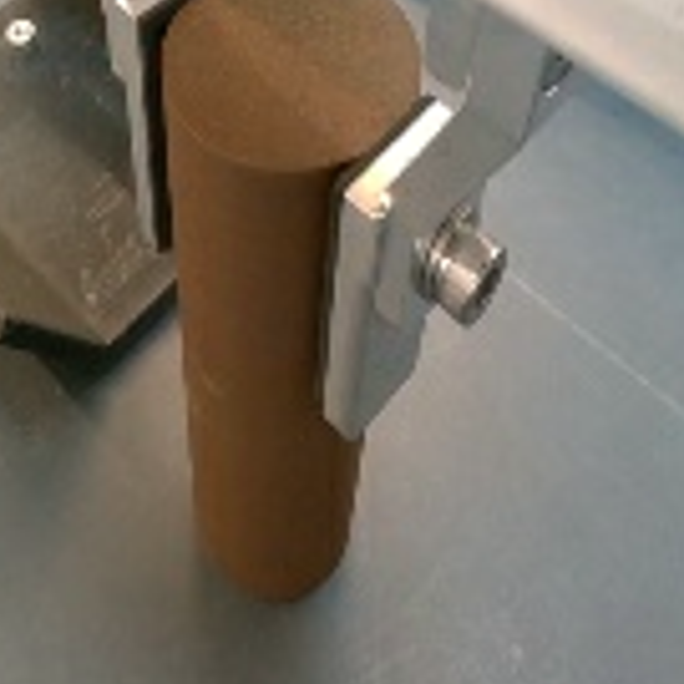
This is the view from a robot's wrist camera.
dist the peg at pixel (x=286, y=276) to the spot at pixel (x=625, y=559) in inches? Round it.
5 in
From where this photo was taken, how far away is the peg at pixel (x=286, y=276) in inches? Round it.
5 in
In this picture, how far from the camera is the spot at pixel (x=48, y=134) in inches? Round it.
10 in
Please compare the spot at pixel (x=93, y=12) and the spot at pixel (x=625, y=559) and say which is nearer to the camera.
the spot at pixel (x=625, y=559)
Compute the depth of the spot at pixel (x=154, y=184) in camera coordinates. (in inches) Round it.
6 in
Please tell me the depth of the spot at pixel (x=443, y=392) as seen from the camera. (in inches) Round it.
9 in
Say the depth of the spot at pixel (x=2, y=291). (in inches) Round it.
7 in
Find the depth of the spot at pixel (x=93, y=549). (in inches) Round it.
7 in
